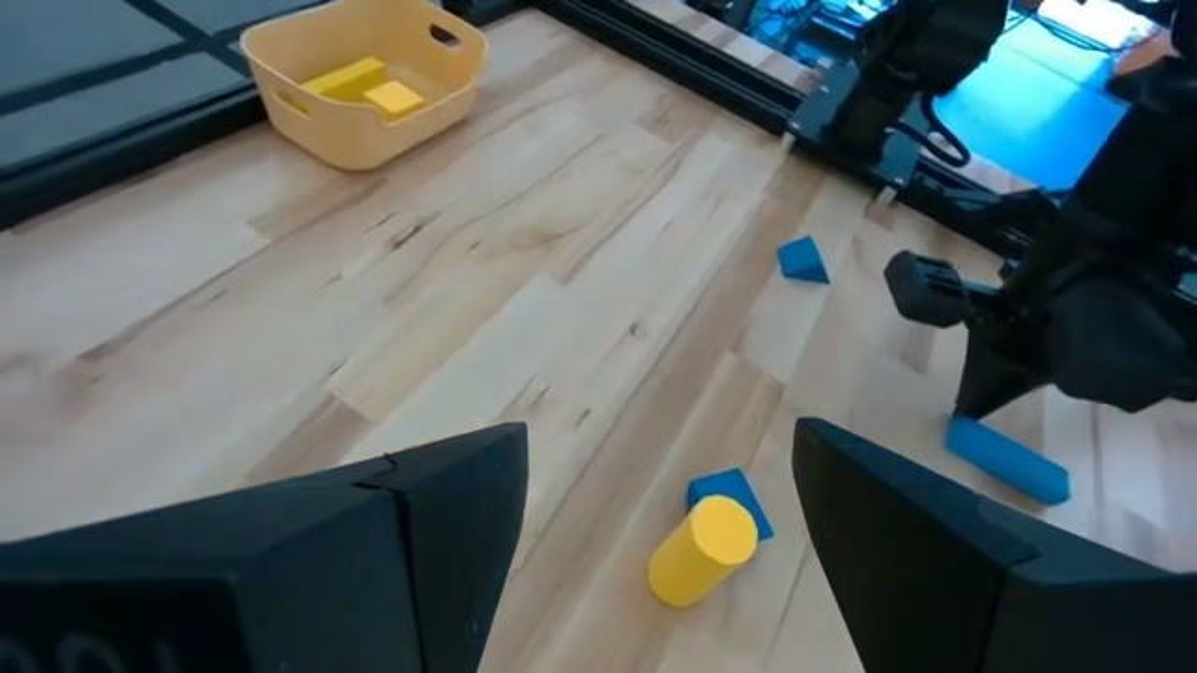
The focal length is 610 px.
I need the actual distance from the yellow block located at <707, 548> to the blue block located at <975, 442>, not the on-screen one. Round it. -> 25 cm
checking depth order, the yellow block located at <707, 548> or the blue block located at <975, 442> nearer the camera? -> the yellow block
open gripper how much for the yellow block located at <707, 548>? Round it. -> 3 cm
